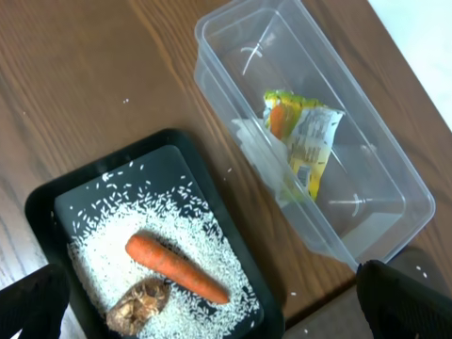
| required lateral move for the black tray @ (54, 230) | Left. |
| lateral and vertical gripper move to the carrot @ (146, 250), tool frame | 0.073 meters to the left, then 0.152 meters down. |
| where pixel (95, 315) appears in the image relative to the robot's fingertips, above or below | Below. |
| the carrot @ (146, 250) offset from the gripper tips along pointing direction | 0.188 meters. |
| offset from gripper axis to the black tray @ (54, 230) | 0.177 meters to the left, then 0.137 meters down. |
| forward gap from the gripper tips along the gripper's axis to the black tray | 0.203 meters. |
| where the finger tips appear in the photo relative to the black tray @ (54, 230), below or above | Below. |
